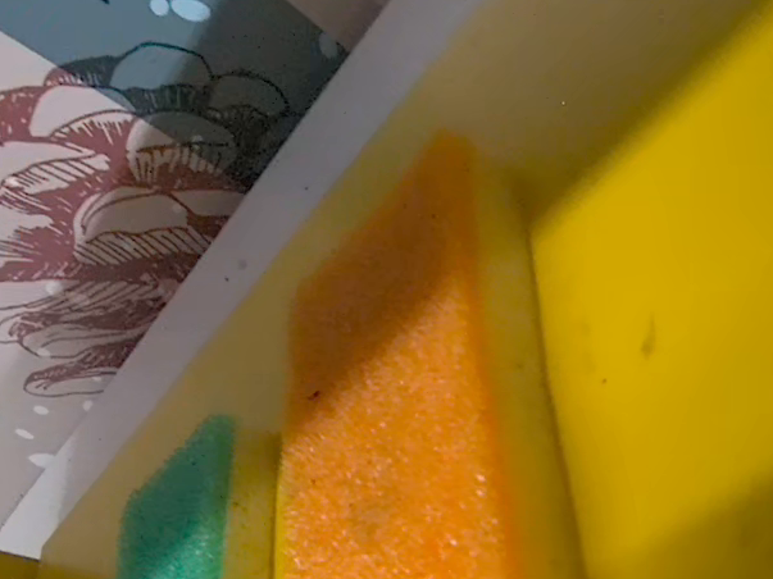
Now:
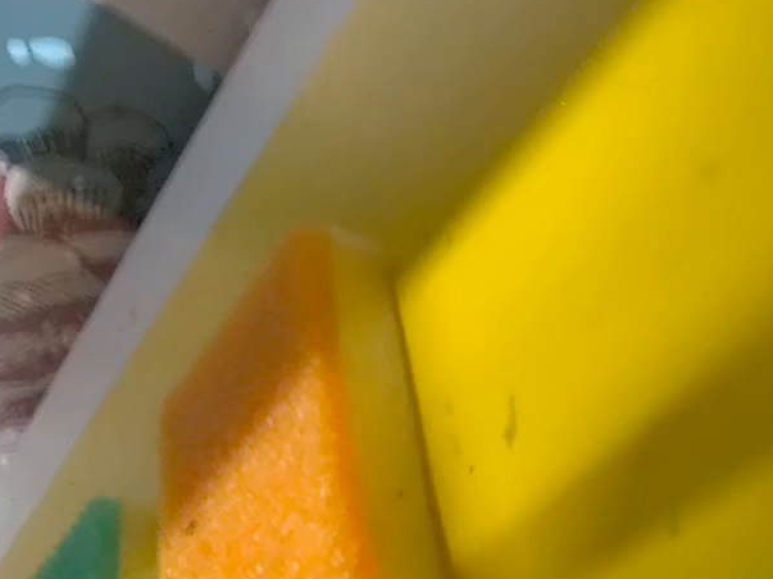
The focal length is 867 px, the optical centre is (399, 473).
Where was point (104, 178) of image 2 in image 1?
[221, 136]
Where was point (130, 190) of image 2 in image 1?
[243, 150]
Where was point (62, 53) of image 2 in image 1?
[199, 12]
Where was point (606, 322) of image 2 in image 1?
[751, 246]
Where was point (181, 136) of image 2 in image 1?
[301, 102]
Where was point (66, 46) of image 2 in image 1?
[203, 7]
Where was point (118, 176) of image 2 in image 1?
[234, 135]
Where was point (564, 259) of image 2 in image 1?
[711, 193]
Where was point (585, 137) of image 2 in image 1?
[739, 85]
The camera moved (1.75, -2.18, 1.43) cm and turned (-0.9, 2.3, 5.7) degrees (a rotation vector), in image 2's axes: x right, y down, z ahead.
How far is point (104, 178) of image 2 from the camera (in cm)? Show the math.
Match in image 1: (221, 136)
Lens distortion: small, but non-square pixels can throw off triangulation
Depth by eye: about 39.4 cm
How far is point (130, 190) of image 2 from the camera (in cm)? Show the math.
Match in image 1: (243, 150)
Lens distortion: small, but non-square pixels can throw off triangulation
Depth by eye: about 40.0 cm
